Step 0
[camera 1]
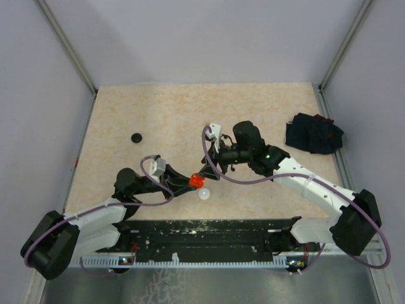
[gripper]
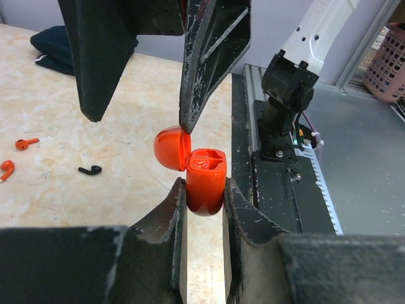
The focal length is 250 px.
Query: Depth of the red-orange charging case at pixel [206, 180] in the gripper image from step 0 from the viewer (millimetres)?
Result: 115 mm
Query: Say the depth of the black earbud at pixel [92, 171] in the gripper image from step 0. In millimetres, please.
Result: 354 mm
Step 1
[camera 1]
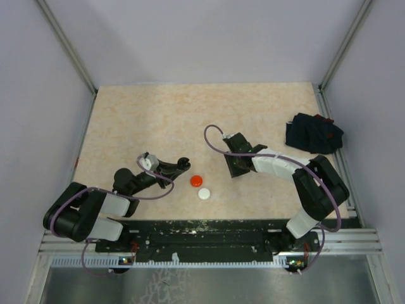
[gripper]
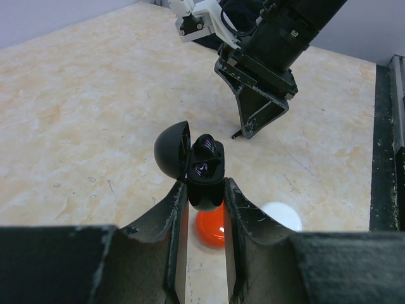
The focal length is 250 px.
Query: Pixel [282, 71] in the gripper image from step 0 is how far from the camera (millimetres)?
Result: 417 mm
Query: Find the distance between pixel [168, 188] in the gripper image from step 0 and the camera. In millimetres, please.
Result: 367 mm
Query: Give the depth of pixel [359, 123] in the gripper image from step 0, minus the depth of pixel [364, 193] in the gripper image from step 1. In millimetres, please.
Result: 304 mm
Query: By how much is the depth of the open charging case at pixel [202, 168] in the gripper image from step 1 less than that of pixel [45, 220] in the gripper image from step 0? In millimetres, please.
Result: 165 mm
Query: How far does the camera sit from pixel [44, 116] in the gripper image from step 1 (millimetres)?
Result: 366 mm
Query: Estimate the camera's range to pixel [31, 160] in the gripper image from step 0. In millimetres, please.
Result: 356 mm
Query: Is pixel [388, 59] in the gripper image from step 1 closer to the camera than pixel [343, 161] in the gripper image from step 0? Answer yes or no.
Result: no
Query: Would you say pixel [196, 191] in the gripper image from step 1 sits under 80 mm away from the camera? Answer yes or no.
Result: no
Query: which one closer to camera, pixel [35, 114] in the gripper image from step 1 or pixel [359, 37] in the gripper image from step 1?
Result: pixel [35, 114] in the gripper image from step 1
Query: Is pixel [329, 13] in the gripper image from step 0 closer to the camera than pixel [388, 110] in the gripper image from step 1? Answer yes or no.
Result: yes
